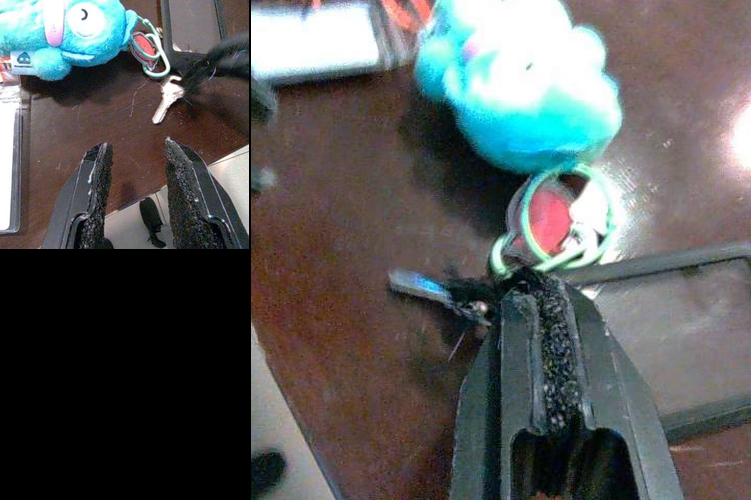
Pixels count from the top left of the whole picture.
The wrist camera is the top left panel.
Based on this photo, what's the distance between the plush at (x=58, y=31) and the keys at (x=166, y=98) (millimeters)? 96 millimeters
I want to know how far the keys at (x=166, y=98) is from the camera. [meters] 0.175 meters
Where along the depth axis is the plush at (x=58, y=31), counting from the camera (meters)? 0.128 meters
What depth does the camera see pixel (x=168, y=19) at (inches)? 7.5 inches
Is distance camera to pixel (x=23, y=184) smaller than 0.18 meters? yes
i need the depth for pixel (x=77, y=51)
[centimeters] 13.5 centimeters
